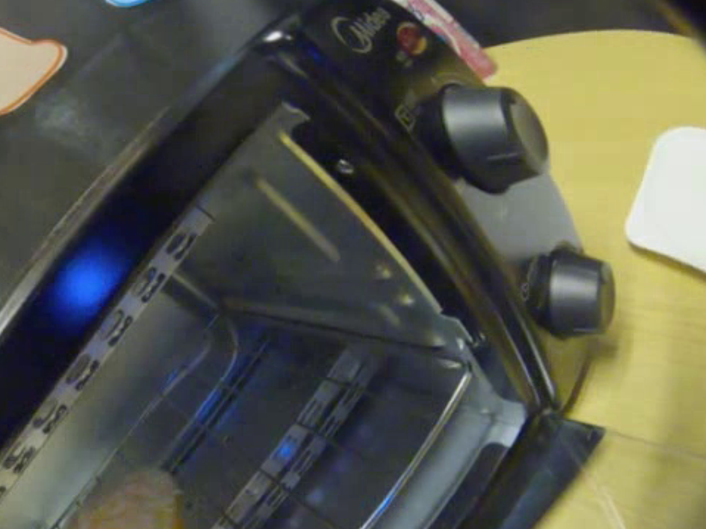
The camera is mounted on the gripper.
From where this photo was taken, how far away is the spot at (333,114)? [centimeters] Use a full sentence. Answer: From the lens, the spot at (333,114) is about 10.9 cm away.
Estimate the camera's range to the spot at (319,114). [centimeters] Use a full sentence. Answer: The z-distance from the camera to the spot at (319,114) is 10.8 cm.
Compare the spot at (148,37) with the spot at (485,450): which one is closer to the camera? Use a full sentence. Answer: Comparing the spot at (148,37) with the spot at (485,450), the nearer to the camera is the spot at (485,450).
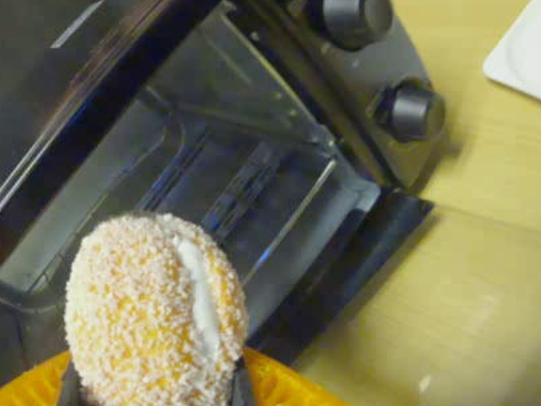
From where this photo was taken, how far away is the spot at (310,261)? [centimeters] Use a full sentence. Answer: From the lens, the spot at (310,261) is about 23.9 cm away.
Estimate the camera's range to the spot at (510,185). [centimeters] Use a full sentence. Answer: The z-distance from the camera to the spot at (510,185) is 23.9 cm.
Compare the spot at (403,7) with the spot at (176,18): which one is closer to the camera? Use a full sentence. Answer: Comparing the spot at (403,7) with the spot at (176,18), the nearer to the camera is the spot at (176,18).
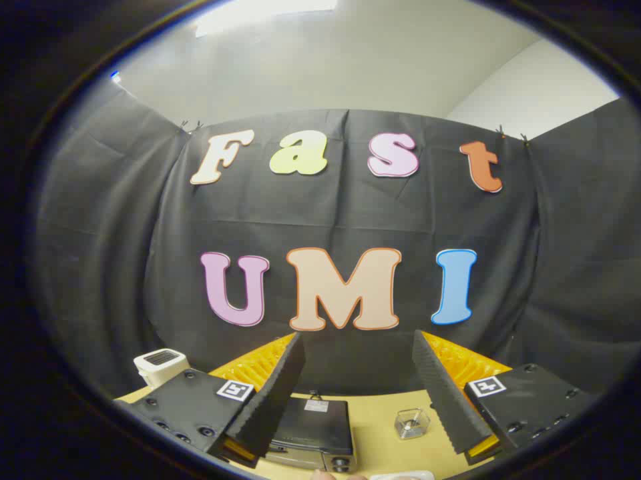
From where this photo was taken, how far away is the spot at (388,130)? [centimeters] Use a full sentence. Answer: From the lens, the spot at (388,130) is about 72.9 cm away.
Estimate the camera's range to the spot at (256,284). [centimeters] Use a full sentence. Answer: The z-distance from the camera to the spot at (256,284) is 69.2 cm.
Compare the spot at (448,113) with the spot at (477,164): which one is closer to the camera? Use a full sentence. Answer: Comparing the spot at (448,113) with the spot at (477,164), the nearer to the camera is the spot at (477,164).
